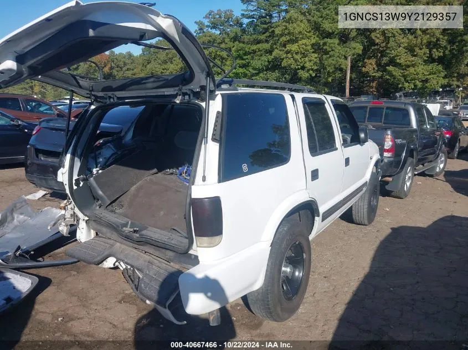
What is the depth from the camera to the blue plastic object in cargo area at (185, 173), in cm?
416.4
